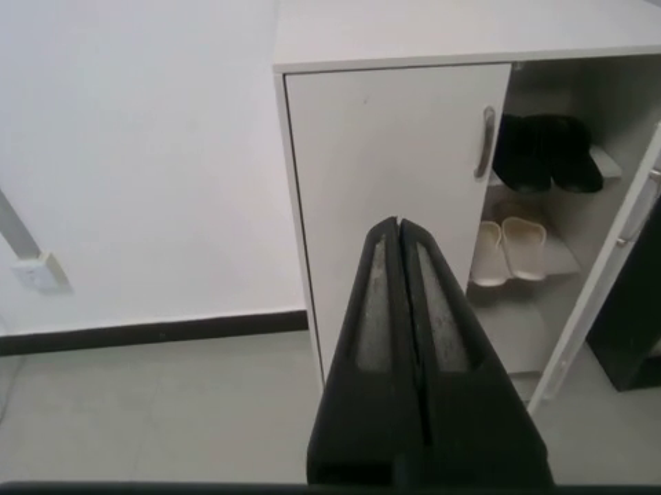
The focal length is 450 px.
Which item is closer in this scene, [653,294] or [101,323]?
[653,294]

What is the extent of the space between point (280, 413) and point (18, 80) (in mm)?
773

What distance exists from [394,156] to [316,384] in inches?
26.43

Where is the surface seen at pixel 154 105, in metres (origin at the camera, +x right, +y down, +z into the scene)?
(-0.289, -0.236, 0.772)

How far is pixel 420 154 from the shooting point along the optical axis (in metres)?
0.535

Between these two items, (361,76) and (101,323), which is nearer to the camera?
(361,76)

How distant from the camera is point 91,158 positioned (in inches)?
32.69

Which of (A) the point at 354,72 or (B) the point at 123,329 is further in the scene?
(B) the point at 123,329

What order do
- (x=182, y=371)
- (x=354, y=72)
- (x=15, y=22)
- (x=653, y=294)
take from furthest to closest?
(x=182, y=371) > (x=653, y=294) > (x=15, y=22) > (x=354, y=72)

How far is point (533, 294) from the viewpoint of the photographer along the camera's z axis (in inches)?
39.52

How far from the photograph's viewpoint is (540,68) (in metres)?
0.758

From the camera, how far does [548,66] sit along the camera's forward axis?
758 mm

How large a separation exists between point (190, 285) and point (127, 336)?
9.16 inches

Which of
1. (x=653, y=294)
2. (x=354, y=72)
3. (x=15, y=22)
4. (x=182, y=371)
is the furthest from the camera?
(x=182, y=371)

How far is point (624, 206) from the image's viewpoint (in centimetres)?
62.2

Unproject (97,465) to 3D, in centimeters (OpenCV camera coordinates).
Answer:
(-47.6, 44.7, 95.5)

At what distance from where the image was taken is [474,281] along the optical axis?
762 millimetres

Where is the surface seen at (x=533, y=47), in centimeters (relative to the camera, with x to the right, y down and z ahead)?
(21.5, -21.2, 46.7)

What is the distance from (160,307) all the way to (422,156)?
78.1cm

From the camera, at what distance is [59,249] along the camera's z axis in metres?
0.956

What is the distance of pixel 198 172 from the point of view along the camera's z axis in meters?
0.855

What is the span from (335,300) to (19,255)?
671 mm

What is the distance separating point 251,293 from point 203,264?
13.4cm
